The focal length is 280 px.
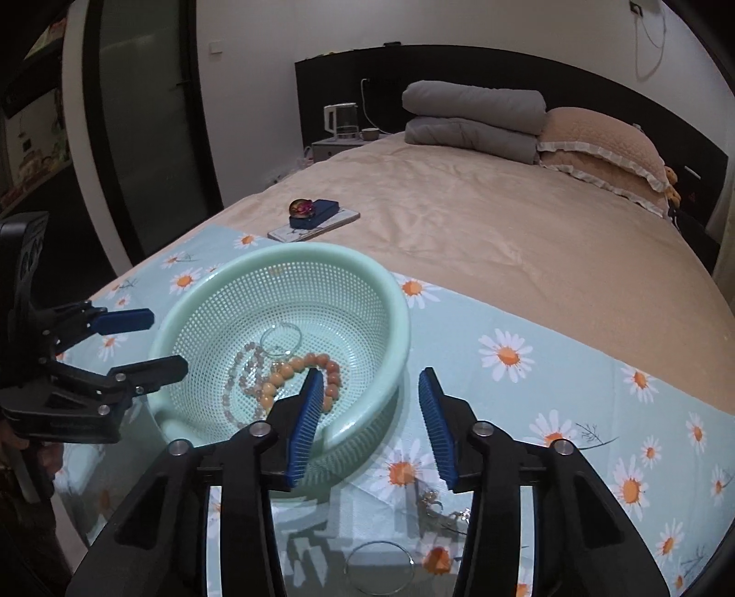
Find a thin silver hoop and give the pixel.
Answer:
(281, 337)

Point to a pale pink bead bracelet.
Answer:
[244,381]

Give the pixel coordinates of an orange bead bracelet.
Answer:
[298,367]

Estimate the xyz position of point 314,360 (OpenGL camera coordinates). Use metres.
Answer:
(-0.047, -0.050, -0.251)

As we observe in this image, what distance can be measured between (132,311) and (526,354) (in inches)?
14.13

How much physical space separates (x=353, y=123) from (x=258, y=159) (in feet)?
2.351

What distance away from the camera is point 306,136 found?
6.192ft

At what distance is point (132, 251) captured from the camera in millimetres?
1143

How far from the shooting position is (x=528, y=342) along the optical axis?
0.256 metres

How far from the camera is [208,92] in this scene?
3.655 feet

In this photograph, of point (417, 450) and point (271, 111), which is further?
point (271, 111)

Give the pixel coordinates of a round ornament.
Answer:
(299, 208)

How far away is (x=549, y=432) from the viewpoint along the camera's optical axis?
7.31 inches

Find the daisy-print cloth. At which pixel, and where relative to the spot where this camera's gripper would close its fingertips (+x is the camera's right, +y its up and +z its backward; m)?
(551, 367), offset (0.181, -0.024, -0.102)

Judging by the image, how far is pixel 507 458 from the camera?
62 millimetres

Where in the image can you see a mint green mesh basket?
(390, 304)

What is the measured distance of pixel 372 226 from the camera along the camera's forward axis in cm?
47.0

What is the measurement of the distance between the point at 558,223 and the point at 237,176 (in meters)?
1.819

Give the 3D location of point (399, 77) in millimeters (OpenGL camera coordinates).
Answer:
(196, 1373, -1287)

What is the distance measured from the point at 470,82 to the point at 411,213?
51.68 inches

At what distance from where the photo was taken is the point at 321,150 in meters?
1.499

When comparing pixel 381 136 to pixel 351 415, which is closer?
pixel 351 415

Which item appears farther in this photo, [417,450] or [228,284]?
[228,284]
